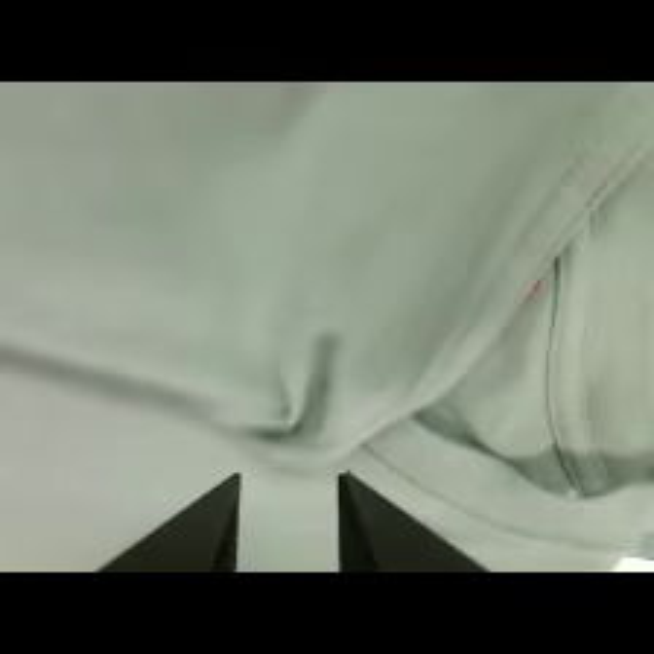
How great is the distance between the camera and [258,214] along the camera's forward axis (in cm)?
21.5

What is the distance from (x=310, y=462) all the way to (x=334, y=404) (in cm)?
2.7

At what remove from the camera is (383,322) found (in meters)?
0.221

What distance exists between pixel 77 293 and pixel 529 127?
158 mm

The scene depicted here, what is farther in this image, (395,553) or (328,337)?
(328,337)

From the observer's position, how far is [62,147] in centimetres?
22.0

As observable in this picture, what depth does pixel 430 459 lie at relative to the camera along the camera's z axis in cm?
23.6

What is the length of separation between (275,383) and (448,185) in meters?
0.089

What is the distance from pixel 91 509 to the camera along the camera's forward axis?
11.11 inches

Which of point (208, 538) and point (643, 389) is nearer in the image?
point (208, 538)

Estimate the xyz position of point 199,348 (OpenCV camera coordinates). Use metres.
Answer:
(-0.030, -0.005, 0.238)

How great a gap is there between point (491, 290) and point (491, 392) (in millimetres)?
35

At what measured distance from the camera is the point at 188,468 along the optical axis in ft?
0.859

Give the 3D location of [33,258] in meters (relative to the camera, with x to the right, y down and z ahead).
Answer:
(-0.089, -0.038, 0.239)

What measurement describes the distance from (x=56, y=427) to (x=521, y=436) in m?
0.176

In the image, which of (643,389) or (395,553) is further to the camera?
(643,389)

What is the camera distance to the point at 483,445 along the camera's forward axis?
23.0cm

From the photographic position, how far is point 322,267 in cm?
21.8

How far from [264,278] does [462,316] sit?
0.066 meters

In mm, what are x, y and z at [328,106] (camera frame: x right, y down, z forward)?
(13, -76, 198)

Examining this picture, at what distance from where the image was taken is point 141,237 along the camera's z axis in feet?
0.742
